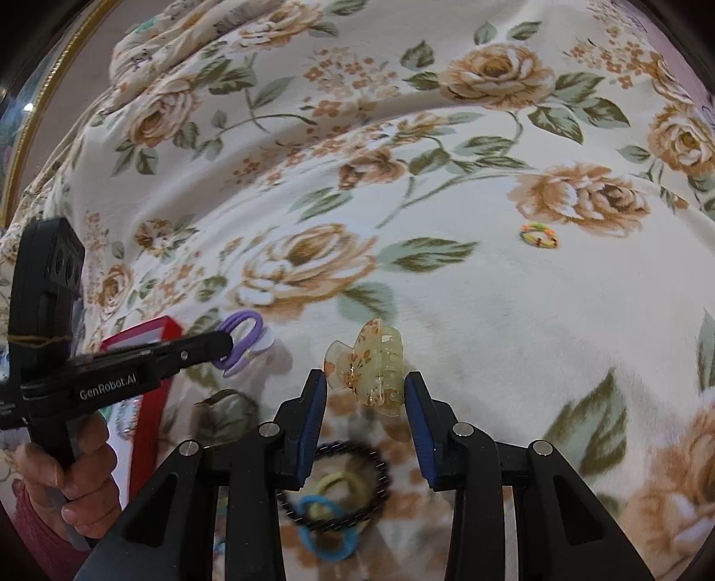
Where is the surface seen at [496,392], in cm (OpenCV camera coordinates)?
(6.9, 4.4, 12.6)

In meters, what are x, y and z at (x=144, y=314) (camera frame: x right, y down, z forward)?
(-0.373, 0.013, 0.361)

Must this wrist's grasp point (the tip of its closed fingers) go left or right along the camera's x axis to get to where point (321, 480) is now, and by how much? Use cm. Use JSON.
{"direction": "left", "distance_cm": 2.5}

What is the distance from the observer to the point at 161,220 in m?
0.411

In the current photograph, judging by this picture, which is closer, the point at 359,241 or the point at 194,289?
the point at 359,241

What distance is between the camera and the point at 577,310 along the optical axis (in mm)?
129

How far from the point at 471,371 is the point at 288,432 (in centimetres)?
10.2

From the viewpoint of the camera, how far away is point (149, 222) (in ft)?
1.329

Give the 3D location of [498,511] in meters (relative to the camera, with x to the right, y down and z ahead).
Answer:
(0.031, 0.047, 0.044)

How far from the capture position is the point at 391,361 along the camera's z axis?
12.0 centimetres

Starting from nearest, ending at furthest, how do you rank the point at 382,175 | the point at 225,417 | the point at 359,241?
1. the point at 225,417
2. the point at 359,241
3. the point at 382,175

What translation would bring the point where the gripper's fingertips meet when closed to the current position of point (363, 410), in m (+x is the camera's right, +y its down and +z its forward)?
(-0.001, 0.023, 0.020)

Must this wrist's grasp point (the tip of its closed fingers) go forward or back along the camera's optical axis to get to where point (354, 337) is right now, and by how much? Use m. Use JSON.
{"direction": "forward", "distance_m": 0.051}

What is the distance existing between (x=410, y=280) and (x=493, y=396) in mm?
97

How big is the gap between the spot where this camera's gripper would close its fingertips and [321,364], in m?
0.056

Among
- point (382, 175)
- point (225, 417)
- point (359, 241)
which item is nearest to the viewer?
point (225, 417)

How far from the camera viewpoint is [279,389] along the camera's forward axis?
17.8 centimetres

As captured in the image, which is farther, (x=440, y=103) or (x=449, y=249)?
(x=440, y=103)

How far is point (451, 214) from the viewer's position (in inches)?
8.54

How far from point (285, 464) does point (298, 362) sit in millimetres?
120

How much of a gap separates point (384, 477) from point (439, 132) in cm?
37.6

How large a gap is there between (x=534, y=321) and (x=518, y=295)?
21mm

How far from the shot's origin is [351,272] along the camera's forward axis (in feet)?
0.708

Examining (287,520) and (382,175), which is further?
(382,175)

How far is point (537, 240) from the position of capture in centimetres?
16.9

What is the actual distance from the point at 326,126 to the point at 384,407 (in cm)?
40.7

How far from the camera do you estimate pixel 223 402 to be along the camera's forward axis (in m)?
0.192
